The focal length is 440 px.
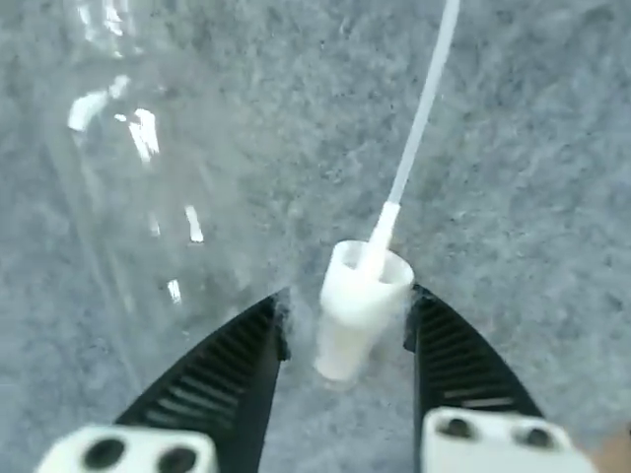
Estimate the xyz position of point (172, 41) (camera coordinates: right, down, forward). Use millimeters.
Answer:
(-41, -55, 127)

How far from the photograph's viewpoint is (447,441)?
0.074 meters

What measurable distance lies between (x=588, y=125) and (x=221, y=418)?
0.370 feet

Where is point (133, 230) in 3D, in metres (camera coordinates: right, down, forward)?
(-0.061, -0.002, 0.149)

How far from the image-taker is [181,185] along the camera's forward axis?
5.55 inches

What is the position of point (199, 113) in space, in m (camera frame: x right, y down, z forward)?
(-0.034, -0.036, 0.132)

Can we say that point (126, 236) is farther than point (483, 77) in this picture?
Yes

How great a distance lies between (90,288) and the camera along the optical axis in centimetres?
16.0

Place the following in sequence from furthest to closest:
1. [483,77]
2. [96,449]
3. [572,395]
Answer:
[572,395] > [483,77] > [96,449]

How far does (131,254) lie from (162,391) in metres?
0.074

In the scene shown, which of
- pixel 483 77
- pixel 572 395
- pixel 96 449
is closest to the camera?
pixel 96 449

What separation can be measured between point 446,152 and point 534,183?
2.5 cm

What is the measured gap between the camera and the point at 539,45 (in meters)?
0.112

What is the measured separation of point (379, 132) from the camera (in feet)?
0.411

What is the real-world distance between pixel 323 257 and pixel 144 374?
8.6cm

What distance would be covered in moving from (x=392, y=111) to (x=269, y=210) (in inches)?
1.85

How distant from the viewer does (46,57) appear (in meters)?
0.135

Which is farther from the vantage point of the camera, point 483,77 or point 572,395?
point 572,395

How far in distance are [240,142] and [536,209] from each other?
8.7 centimetres

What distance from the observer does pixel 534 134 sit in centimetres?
11.8

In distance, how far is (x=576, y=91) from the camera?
113 mm

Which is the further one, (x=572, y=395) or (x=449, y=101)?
(x=572, y=395)

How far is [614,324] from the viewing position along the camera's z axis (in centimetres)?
13.0
